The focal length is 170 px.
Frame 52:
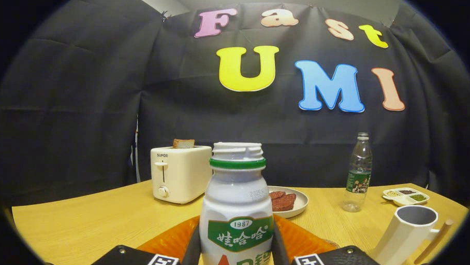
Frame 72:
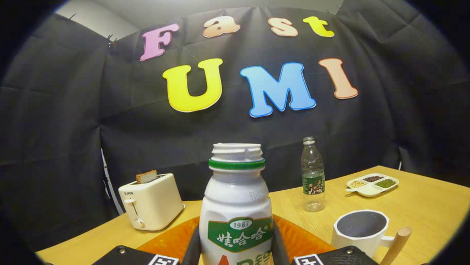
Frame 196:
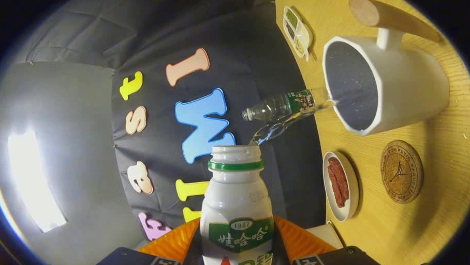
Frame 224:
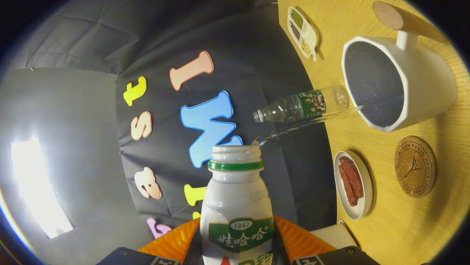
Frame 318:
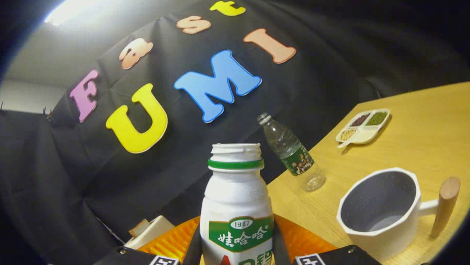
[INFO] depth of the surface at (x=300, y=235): 8.7 cm
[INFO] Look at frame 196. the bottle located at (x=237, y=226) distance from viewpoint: 8.9 cm
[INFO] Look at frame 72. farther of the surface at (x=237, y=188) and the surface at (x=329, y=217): The surface at (x=329, y=217)
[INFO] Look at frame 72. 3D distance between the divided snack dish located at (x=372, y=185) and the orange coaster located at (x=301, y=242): 53.3 cm
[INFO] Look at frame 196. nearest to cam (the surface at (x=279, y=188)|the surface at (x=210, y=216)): The surface at (x=210, y=216)
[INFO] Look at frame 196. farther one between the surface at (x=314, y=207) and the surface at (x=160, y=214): The surface at (x=160, y=214)
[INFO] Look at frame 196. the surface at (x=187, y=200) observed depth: 84.6 cm
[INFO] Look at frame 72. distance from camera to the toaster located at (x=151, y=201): 37.2 cm
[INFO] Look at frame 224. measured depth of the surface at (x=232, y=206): 9.4 cm
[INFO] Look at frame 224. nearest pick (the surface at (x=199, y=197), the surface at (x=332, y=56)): The surface at (x=332, y=56)
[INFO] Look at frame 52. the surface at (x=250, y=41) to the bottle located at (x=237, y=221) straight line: 98.0 cm
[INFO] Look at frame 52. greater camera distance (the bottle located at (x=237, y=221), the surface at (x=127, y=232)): The surface at (x=127, y=232)
